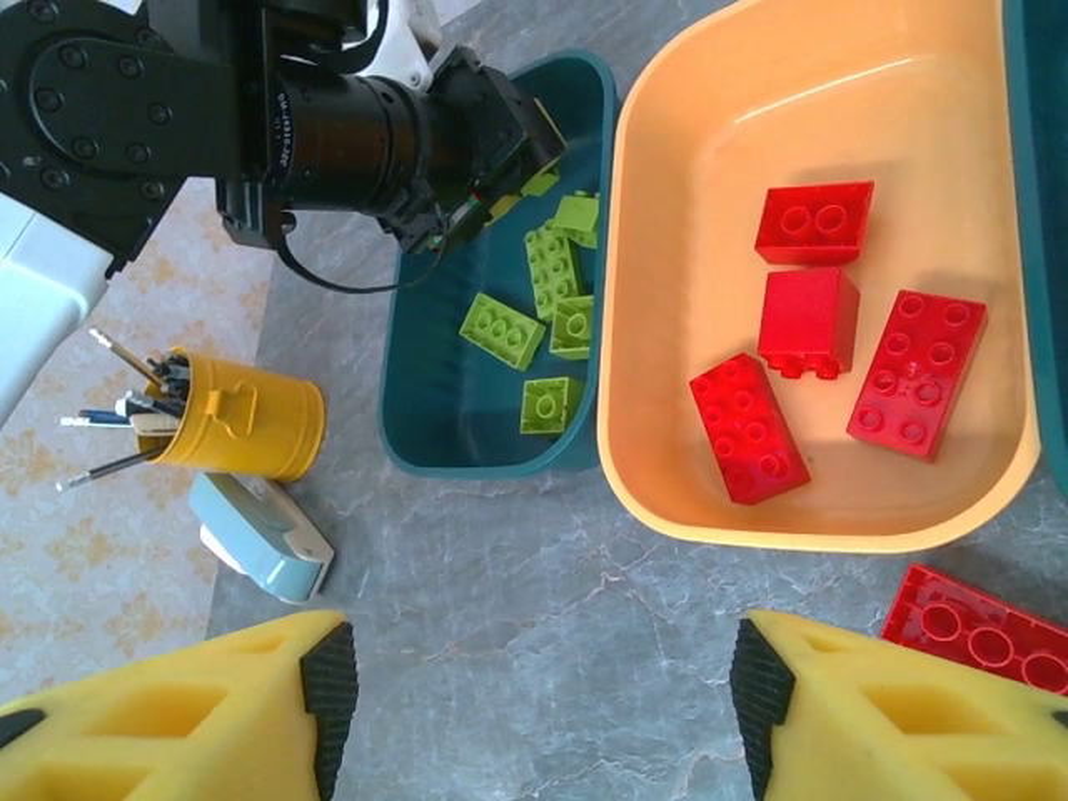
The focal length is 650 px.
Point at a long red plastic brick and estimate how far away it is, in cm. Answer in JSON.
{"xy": [813, 226], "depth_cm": 29.4}
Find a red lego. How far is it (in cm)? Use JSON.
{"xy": [761, 466], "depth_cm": 28.6}
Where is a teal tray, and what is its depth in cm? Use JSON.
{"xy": [451, 401], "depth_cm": 44.2}
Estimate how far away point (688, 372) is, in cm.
33.9
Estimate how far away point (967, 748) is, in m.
0.058
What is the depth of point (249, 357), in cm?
70.3
